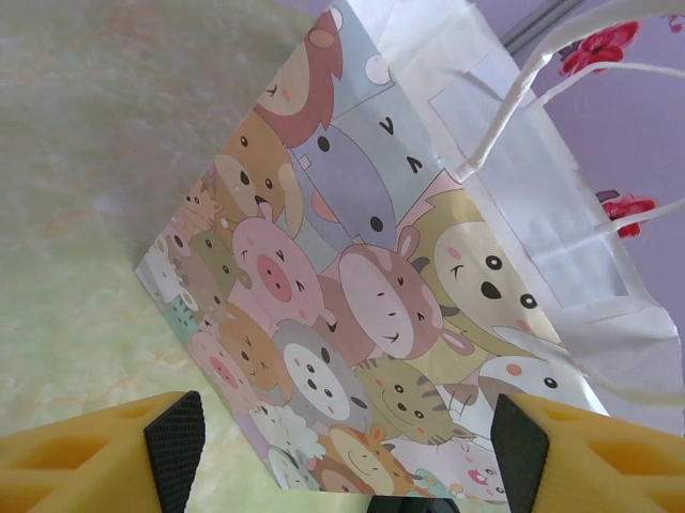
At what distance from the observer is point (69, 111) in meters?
0.338

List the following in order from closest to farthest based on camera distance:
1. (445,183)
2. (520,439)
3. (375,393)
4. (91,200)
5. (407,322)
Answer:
(520,439)
(445,183)
(407,322)
(375,393)
(91,200)

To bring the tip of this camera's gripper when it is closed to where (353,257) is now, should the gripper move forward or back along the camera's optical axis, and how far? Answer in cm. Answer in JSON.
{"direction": "forward", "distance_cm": 7.4}

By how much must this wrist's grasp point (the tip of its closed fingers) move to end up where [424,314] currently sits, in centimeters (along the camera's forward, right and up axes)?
(6.8, 3.1, 0.7)

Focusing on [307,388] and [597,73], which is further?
[597,73]

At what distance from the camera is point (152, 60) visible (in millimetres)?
405

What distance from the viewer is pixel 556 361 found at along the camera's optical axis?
140mm

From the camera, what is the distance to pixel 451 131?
244 mm

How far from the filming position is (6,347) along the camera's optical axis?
261 millimetres

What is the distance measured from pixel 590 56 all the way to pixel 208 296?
0.741m

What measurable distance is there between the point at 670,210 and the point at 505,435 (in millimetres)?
711

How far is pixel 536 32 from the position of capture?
0.730 metres

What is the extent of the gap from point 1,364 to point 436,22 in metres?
0.317

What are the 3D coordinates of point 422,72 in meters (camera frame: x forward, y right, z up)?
(0.232, 0.044, 0.102)

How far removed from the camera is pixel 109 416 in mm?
76

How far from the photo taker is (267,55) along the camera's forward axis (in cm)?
51.0

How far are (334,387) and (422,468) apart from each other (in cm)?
6.0

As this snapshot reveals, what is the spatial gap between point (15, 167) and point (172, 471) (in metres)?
0.318

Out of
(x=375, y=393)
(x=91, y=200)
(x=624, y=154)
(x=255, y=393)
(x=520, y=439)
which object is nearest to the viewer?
(x=520, y=439)

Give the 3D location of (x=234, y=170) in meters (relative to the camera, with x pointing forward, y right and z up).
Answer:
(0.199, -0.051, 0.041)

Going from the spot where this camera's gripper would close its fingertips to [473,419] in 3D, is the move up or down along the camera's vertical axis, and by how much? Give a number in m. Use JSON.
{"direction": "down", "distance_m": 0.038}

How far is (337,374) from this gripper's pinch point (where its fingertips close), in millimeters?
123

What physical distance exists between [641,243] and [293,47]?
59.7cm

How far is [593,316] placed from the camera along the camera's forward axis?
245 mm

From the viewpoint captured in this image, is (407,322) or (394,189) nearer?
(394,189)

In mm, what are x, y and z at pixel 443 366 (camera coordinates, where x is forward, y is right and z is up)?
(169, 41, -44)

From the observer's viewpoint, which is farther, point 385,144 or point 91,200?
point 91,200
